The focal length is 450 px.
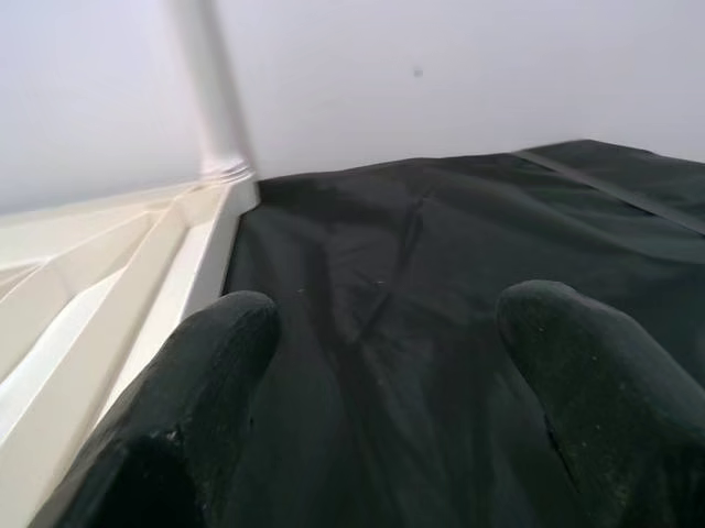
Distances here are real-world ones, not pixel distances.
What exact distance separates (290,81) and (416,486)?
0.43 meters

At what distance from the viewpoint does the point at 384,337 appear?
0.22 m

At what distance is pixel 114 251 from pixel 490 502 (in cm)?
34.3

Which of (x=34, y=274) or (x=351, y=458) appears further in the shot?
(x=34, y=274)

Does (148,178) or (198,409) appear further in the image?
(148,178)

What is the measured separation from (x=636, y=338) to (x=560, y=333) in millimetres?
13

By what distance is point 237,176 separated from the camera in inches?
18.09

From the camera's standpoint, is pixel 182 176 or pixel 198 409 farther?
pixel 182 176

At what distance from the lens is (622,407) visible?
2.51 inches

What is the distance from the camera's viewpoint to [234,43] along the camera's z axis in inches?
17.93

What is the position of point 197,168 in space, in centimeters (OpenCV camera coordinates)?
(-17.0, -9.8, 49.0)

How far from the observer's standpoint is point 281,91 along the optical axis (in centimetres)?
47.7

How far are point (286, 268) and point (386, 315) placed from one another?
0.10 metres

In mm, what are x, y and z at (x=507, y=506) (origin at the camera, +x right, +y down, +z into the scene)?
(46, 75, 133)

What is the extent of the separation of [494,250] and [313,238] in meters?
0.13

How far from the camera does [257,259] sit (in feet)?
1.09

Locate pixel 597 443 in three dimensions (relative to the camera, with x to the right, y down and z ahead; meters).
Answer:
(0.038, 0.029, 0.068)

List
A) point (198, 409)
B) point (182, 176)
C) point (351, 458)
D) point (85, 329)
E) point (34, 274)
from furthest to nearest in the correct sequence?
point (182, 176) > point (34, 274) > point (85, 329) > point (351, 458) > point (198, 409)

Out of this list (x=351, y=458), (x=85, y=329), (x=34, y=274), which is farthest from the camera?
(x=34, y=274)

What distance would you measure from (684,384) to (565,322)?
2.1cm

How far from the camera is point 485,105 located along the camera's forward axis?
1.658 ft

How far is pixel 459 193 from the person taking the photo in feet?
1.30

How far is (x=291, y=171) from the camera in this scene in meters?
0.51
